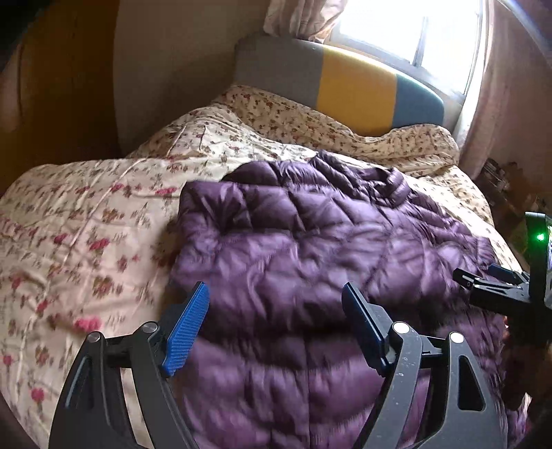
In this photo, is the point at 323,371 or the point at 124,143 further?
the point at 124,143

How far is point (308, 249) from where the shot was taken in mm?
184

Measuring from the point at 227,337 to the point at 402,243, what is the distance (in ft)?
0.602

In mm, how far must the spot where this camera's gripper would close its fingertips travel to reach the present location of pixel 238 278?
36

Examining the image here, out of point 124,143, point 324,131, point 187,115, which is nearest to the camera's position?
point 187,115

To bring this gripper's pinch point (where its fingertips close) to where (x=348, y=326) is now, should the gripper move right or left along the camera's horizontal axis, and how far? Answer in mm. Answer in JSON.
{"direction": "right", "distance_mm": 56}

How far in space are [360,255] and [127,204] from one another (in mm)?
286

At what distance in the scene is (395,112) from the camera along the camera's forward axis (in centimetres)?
77.5

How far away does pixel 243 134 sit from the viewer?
59.6 centimetres

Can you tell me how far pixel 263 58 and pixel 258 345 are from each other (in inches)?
38.34

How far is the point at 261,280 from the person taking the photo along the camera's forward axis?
0.154 metres

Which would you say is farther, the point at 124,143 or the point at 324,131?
the point at 124,143

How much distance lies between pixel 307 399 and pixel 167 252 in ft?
0.616

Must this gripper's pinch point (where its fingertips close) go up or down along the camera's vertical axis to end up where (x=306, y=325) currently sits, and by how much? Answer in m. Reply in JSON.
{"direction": "down", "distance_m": 0.032}

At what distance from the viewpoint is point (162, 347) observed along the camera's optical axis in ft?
0.214

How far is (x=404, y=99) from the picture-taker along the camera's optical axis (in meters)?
0.743

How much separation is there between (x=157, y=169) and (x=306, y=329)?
1.011 feet

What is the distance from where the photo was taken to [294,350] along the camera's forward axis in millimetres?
130

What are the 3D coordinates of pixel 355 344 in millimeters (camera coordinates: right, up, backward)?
(62, -87, -139)

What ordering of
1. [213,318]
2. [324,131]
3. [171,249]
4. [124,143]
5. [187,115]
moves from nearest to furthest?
[213,318], [171,249], [187,115], [324,131], [124,143]

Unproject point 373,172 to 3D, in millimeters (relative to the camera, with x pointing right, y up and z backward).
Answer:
(184, 109, -359)

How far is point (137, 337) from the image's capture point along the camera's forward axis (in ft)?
0.200

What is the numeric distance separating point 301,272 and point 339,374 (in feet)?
0.280

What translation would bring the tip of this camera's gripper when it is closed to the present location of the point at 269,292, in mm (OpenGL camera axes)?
(-4, -9, -17)

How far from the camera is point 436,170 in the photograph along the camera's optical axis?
811 millimetres

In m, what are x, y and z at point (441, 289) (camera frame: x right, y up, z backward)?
(0.166, -0.058, -0.159)

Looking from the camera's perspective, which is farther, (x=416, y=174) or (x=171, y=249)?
(x=416, y=174)
